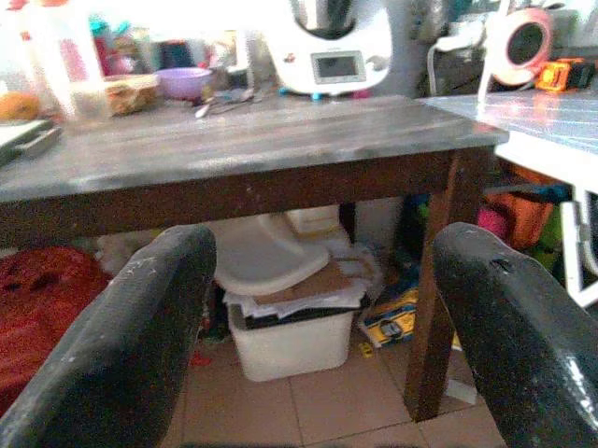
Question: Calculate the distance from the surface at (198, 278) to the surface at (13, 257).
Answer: 852 mm

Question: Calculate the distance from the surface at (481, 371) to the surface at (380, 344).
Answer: 1020 mm

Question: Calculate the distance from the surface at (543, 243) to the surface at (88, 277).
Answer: 1038 mm

